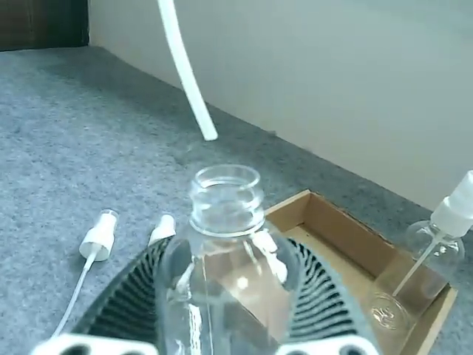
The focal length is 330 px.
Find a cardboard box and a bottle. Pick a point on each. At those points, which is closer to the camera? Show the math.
Cardboard box: pixel (355, 251), depth ≈ 32.0 cm
Bottle: pixel (227, 273), depth ≈ 9.6 cm
Depths: 9.6 < 32.0
Closer: bottle
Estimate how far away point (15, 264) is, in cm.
24.9
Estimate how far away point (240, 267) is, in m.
0.097
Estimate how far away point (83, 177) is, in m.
0.348
